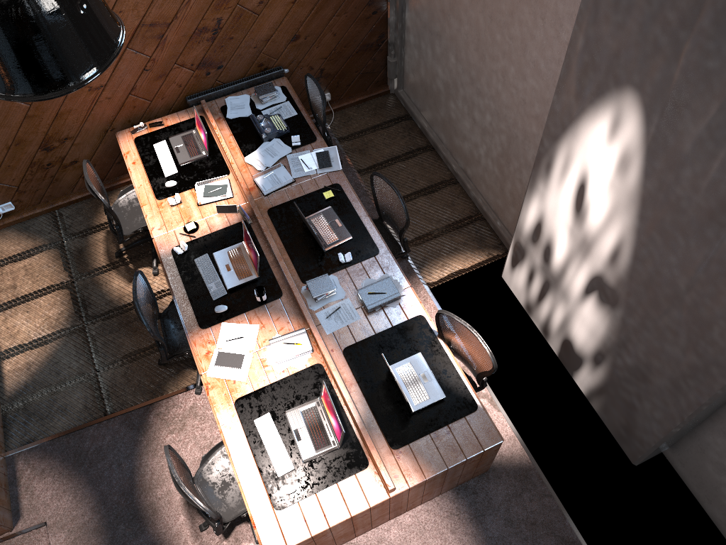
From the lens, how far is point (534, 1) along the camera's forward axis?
4274 mm

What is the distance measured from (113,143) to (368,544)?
14.4ft

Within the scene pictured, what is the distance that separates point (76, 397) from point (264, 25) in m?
3.74

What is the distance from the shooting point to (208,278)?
502 centimetres

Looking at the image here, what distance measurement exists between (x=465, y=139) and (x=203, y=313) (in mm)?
2993

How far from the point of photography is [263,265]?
16.7 feet

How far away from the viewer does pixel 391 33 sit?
6.54 m

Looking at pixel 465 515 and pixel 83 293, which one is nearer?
pixel 465 515

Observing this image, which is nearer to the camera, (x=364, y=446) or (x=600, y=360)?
(x=364, y=446)

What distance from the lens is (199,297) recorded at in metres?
4.95

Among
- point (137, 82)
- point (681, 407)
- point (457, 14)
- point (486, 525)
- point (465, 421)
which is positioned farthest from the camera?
point (137, 82)

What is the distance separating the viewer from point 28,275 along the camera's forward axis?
6.02 m

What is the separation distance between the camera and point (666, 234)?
3438mm

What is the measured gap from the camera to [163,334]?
202 inches

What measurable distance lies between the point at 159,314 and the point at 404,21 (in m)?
3.74

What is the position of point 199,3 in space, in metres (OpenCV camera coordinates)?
(-1.42, -2.33, 5.45)

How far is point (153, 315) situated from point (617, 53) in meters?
3.67

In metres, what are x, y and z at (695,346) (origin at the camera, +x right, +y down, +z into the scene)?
(1.89, 0.42, 3.58)

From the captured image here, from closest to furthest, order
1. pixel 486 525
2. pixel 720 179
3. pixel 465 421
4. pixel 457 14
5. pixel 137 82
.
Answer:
pixel 720 179, pixel 465 421, pixel 486 525, pixel 457 14, pixel 137 82

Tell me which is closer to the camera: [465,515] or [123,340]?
[465,515]

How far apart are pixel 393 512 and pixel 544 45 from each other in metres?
3.45

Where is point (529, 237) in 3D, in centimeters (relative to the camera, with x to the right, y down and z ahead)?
(130, -27, 492)

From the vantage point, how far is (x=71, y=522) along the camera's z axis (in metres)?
4.77
